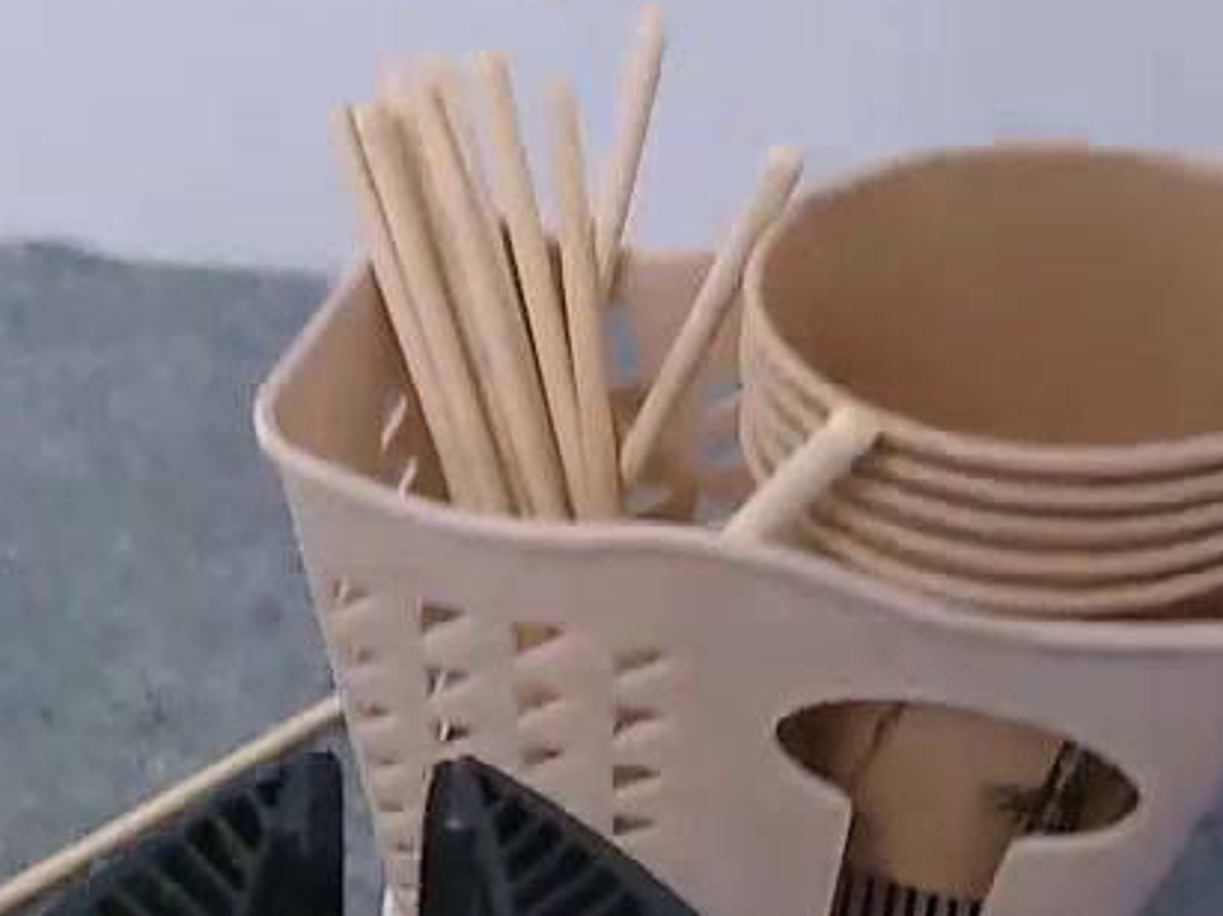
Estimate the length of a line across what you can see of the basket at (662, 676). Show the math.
Real size: about 13.7 cm
Edges: (312, 599), (1197, 815)
Size in the image = sqrt((1197 - 312)^2 + (815 - 599)^2) = 911 px
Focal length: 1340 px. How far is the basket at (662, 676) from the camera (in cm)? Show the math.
Depth = focal length * real size / size in the image = 1340 * 13.7 / 911 = 20.2 cm
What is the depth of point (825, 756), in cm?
22.3
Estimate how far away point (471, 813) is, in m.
0.118
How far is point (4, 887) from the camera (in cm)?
32.8
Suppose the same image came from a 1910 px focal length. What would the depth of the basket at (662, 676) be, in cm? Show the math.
Depth = focal length * real size / size in the image = 1910 * 13.7 / 911 = 28.7 cm
